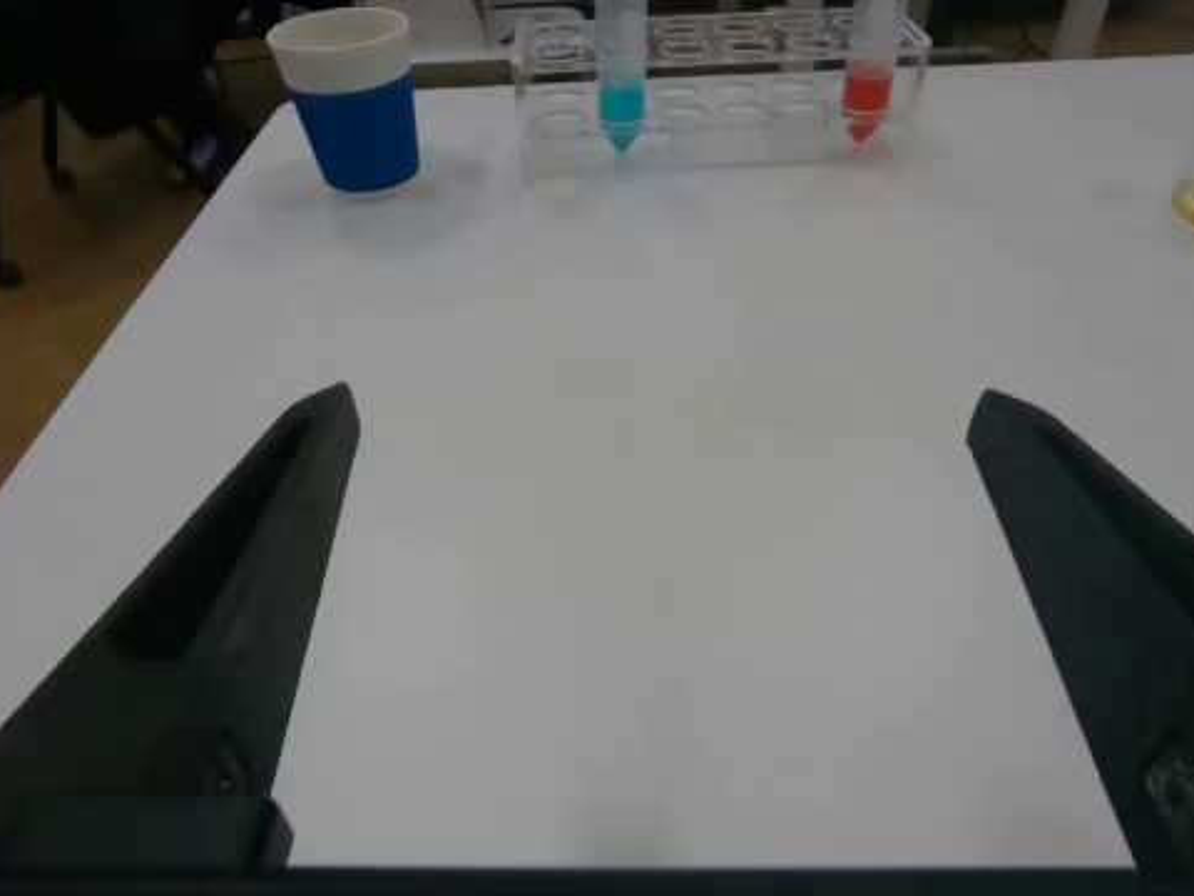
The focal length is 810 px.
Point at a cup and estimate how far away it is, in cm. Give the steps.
Pixel: (351, 123)
Edge pixels: (297, 106), (411, 97)
Span in pixels = √((411 - 297)² + (106 - 97)²) = 114 px
Physical span ≈ 6.2 cm
Depth = focal length × physical span / span in pixels = 810 × 6.2 / 114 = 44.1 cm
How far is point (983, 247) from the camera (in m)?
0.421
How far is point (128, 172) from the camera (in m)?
2.252
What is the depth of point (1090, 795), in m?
0.217
